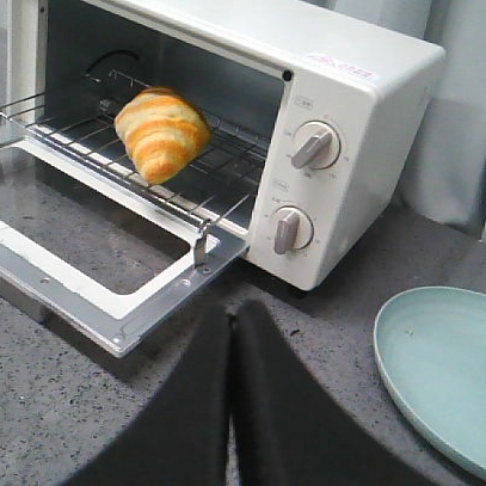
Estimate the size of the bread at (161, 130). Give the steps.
True size ≈ 7.3 cm
Edges: (130, 157), (191, 105)
Size in pixels = √((191 - 130)² + (157 - 105)²) = 80 px
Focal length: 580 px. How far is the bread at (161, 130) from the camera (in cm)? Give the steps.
Depth = focal length · true size / size in pixels = 580 · 7.3 / 80 = 52.9 cm
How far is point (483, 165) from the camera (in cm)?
66.0
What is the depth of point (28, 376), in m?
0.388
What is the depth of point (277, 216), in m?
0.466
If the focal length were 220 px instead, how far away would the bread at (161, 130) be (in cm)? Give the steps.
Depth = focal length · true size / size in pixels = 220 · 7.3 / 80 = 20.1 cm
